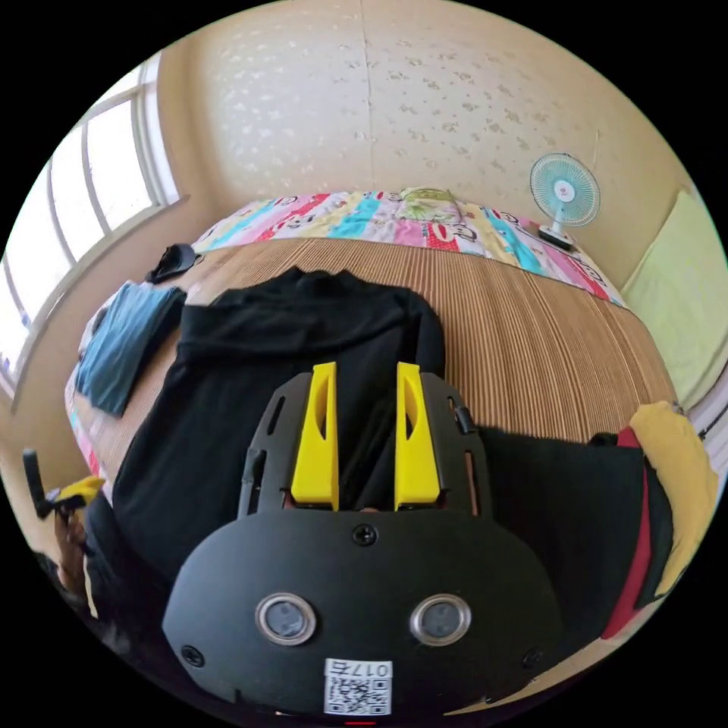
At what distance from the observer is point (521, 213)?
2.995 ft

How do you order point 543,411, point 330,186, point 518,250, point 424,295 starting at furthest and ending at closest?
point 330,186, point 518,250, point 424,295, point 543,411

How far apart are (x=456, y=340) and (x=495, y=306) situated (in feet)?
0.58

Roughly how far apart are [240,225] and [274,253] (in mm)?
675

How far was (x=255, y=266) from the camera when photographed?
1.924 ft

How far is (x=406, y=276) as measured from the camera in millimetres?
511

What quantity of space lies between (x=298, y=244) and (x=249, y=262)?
18.4 centimetres

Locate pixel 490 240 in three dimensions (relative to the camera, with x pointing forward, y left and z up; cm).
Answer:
(68.6, -51.6, 54.0)

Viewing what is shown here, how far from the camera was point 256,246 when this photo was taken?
69.2cm

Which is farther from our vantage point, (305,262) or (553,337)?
(305,262)

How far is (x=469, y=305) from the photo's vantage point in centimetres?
43.7

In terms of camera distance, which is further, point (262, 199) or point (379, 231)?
point (262, 199)

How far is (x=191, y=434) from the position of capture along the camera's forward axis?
0.853ft

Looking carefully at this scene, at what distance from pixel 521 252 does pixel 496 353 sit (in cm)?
66.7

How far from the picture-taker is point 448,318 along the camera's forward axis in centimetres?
41.6

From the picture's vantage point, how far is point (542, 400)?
0.980 ft

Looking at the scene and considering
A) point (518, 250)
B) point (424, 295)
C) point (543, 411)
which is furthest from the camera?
point (518, 250)

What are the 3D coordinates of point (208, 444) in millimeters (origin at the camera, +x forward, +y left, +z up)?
(257, 236, -108)

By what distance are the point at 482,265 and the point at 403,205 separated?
26.36 inches

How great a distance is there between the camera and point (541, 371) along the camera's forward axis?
0.33 metres

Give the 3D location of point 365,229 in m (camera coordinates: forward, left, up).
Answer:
(0.731, -0.001, 0.563)

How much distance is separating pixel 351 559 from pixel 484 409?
32.0 cm

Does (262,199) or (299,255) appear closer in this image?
(299,255)
